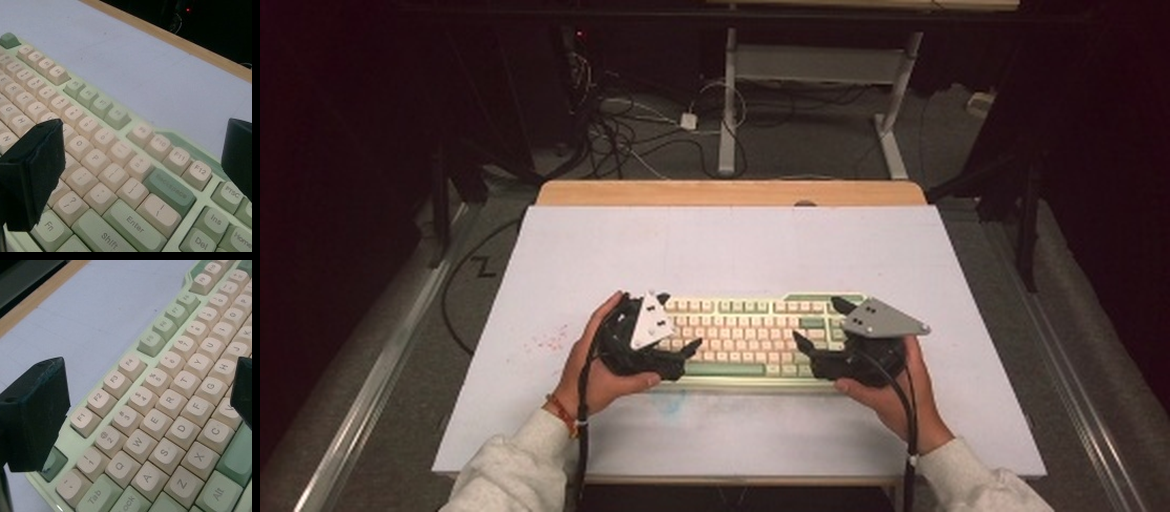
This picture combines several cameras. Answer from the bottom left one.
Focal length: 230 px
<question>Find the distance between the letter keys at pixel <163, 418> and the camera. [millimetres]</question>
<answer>155</answer>
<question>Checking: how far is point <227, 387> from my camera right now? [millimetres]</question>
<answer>157</answer>
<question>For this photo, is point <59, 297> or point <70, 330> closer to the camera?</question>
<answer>point <70, 330></answer>
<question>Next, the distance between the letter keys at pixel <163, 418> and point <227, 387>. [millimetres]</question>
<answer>51</answer>
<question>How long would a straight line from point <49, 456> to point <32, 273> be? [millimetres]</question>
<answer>1689</answer>
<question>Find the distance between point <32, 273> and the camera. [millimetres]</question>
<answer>1537</answer>
